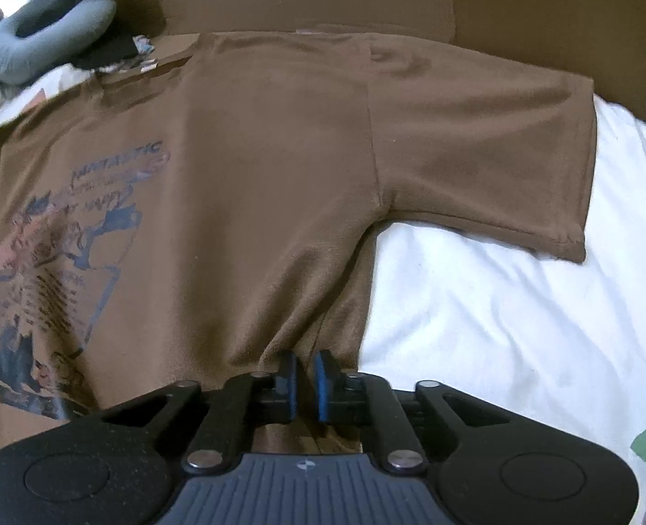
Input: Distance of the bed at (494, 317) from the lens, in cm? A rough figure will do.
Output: 15cm.
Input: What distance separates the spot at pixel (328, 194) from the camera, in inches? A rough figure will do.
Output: 8in.
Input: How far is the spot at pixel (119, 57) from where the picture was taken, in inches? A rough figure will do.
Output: 17in.
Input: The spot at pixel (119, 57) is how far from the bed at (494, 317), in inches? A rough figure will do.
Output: 26in.
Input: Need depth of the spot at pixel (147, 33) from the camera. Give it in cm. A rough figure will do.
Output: 51cm.
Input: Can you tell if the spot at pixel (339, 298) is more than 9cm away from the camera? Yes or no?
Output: Yes.
